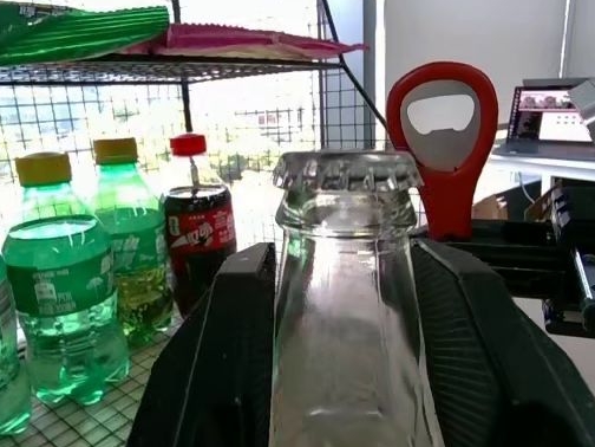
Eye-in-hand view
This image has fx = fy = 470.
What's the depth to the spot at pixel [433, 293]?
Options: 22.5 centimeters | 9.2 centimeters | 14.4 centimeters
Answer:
9.2 centimeters
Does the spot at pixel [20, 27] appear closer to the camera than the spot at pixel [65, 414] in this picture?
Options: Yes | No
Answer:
Yes
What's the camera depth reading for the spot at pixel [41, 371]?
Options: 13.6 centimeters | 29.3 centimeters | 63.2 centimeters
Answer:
29.3 centimeters
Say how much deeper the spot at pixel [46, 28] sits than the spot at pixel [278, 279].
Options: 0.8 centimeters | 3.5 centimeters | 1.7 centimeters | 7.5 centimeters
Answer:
7.5 centimeters
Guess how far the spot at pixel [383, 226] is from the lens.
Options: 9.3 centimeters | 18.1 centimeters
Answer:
9.3 centimeters
